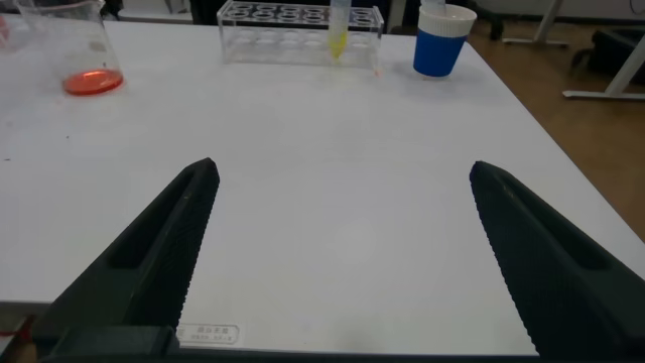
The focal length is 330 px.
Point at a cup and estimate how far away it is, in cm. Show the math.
Position in the image: (444, 29)
Opposite edges: (417, 37), (464, 43)
Apparent size = √((464 − 417)² + (43 − 37)²) = 47 px
True size ≈ 6.5 cm
Depth = focal length × true size / apparent size = 330 × 6.5 / 47 = 45.6 cm
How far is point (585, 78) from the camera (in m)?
2.26
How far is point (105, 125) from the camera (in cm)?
37.7
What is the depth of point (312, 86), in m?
0.47
